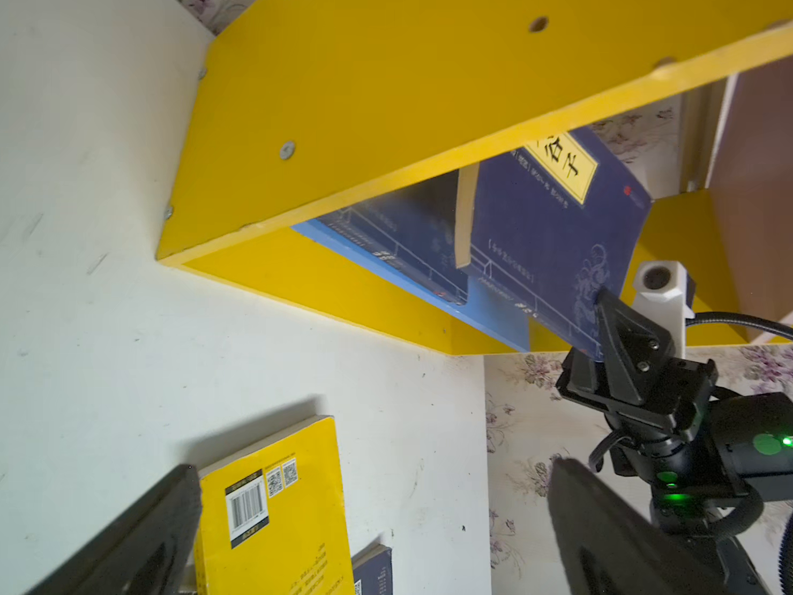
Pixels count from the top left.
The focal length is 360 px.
For the slowest grab of the yellow book at (273, 549), should the gripper parked at the right or left edge of the picture be used?
Answer: Right.
Poking the yellow book at (273, 549) so it drifts away from the navy blue book at (552, 202): left or right side, as the camera sees it?
Answer: Right.
In a coordinate system for this image where y increases upward, would the navy blue book at (552, 202) get a higher y value than the yellow book at (273, 549)?
Answer: Yes.
Which side of the image centre has room free of the navy blue book at (552, 202), right or left?
Answer: Left.
